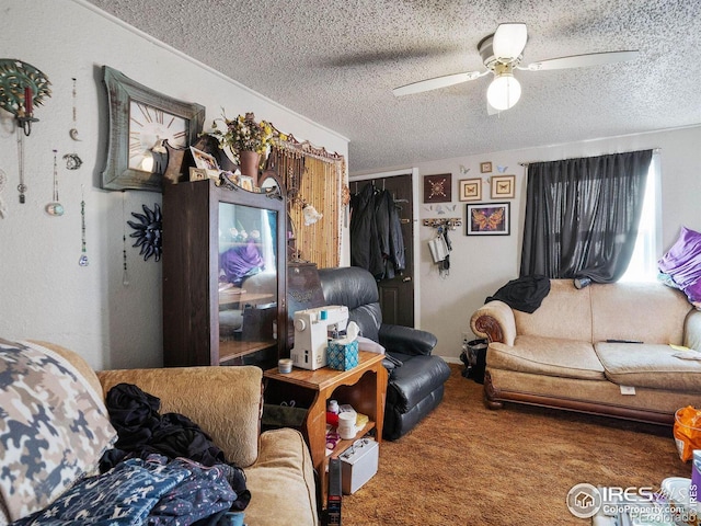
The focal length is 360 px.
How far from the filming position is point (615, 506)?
132 cm

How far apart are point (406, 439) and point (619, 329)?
7.00 ft

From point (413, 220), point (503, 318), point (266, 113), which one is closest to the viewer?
point (266, 113)

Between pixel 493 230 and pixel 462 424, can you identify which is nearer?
pixel 462 424

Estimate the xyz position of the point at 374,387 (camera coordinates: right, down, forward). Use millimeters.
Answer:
(133, 704, 2031)

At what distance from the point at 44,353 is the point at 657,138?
14.2 feet

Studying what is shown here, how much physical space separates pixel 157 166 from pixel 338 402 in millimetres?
1608

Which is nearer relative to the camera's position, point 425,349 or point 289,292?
point 289,292

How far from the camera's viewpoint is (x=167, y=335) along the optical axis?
161cm

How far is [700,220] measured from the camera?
299 cm

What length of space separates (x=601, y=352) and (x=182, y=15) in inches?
131

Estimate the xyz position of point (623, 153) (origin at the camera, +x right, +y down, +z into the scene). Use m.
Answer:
(2.43, -0.97, 3.19)

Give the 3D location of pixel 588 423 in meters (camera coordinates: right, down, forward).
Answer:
(1.67, 1.12, 2.51)

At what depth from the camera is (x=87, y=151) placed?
1.46 meters

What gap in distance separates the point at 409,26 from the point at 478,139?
1949 mm

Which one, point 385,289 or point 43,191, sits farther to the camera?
point 385,289

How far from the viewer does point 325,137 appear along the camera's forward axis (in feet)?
9.77

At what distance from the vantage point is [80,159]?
143 cm

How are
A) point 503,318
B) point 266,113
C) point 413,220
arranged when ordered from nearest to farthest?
point 266,113
point 503,318
point 413,220

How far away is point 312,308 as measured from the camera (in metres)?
2.12

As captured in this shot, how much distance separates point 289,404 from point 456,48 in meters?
1.90

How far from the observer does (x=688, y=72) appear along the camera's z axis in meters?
2.02

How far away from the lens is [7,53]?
1.24 metres
